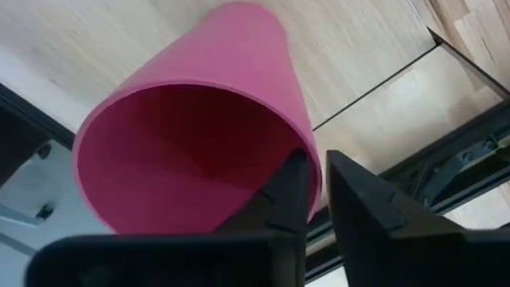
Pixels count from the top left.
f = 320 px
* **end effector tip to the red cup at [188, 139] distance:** 7.9 centimetres
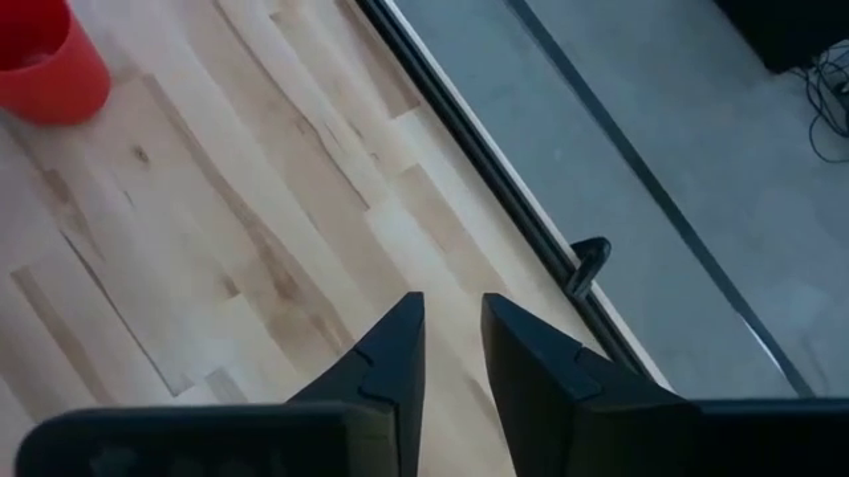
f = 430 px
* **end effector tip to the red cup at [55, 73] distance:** 37.1 centimetres
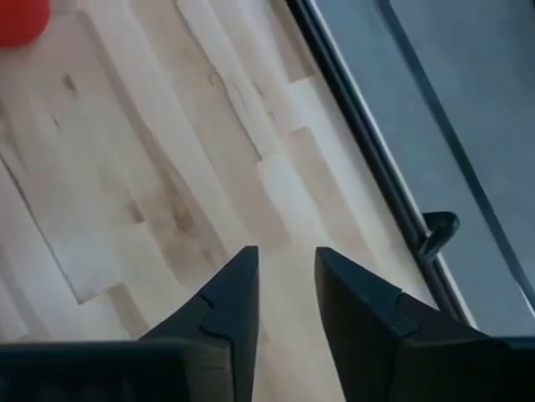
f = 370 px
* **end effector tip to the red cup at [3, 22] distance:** 34.3 centimetres
